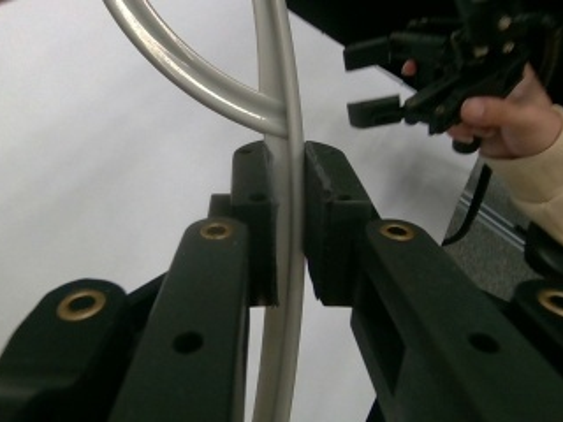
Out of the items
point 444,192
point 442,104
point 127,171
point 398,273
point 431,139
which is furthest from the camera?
point 431,139

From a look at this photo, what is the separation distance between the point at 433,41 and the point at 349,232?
297 mm

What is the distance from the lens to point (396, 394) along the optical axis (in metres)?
0.06

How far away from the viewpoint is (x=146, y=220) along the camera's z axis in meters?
0.31

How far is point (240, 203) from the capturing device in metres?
0.08

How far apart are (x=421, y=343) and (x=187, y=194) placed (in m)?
0.30

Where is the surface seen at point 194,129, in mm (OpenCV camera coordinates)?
(-86, -80, 370)

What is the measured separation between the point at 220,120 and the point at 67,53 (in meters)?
0.17

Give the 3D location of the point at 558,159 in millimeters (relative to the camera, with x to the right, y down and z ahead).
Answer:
(237, -44, 336)

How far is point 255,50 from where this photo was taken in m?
0.46

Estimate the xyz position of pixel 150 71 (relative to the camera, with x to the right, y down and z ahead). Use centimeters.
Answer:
(-13.7, -14.6, 39.1)

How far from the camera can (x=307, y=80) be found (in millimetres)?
464

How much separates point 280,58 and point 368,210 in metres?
0.05

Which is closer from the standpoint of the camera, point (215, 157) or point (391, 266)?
point (391, 266)

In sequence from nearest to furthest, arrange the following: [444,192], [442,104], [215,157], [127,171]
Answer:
[442,104]
[127,171]
[215,157]
[444,192]

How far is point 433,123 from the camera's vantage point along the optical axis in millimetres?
292

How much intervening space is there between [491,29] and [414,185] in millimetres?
180

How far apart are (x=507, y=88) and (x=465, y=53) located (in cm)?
4.2

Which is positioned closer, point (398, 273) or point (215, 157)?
point (398, 273)

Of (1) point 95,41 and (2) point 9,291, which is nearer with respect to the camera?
(2) point 9,291

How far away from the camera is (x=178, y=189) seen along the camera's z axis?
33.1 cm

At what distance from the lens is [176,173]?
0.34 m

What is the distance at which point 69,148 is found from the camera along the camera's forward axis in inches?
12.51
